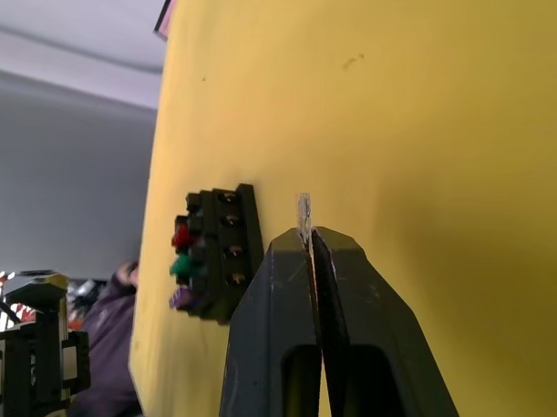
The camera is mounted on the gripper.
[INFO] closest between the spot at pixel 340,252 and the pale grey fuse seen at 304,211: the spot at pixel 340,252
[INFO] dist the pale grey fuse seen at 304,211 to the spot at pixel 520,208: 54 mm
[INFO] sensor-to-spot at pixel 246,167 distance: 221 mm
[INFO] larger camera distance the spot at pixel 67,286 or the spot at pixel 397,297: the spot at pixel 67,286
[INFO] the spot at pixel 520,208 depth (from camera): 78 mm
